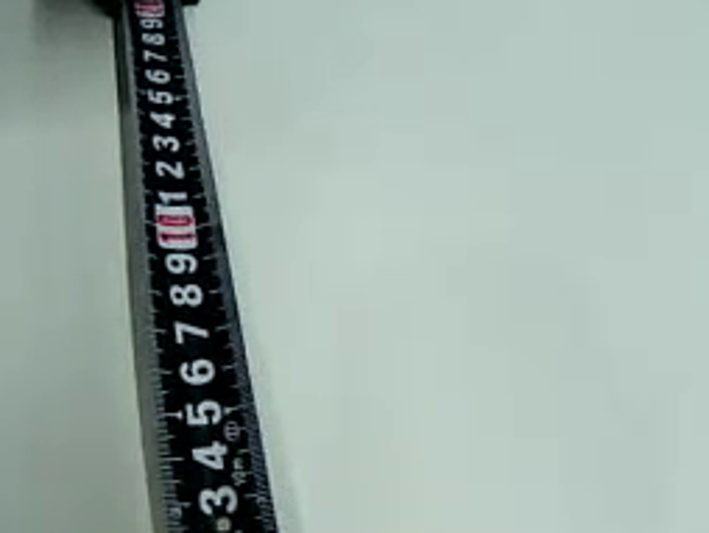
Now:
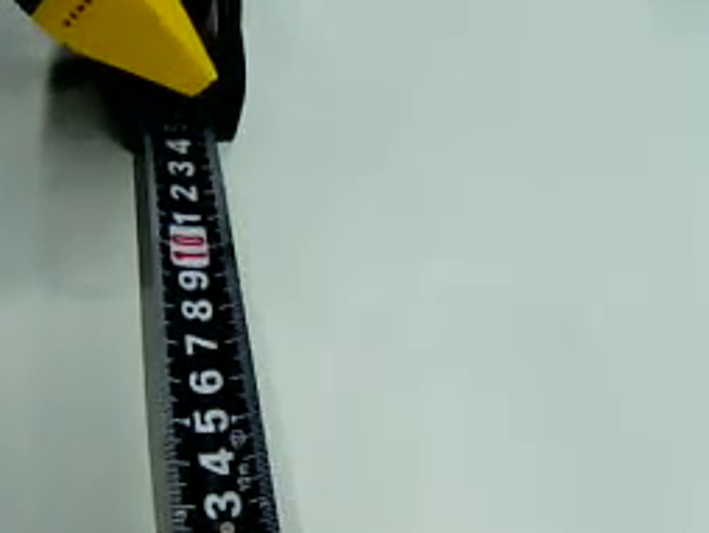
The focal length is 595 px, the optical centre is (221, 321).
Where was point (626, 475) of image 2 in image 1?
[569, 284]
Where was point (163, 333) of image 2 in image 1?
[133, 141]
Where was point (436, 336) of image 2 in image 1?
[379, 155]
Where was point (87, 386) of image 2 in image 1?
[69, 198]
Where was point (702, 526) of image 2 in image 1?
[653, 342]
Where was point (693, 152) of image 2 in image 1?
[640, 33]
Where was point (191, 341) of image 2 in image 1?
[156, 146]
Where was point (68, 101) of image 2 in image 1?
out of view
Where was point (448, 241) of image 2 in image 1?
[391, 84]
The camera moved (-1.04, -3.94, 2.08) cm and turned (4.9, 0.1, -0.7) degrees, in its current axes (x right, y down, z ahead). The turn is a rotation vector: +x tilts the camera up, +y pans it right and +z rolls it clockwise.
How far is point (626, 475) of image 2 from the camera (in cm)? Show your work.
Match in image 1: (569, 284)
Lens distortion: too large to triangulate
Depth by eye ≈ 13.3 cm
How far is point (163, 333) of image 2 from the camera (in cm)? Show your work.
Match in image 1: (133, 141)
Lens distortion: too large to triangulate
Depth by eye ≈ 14.1 cm
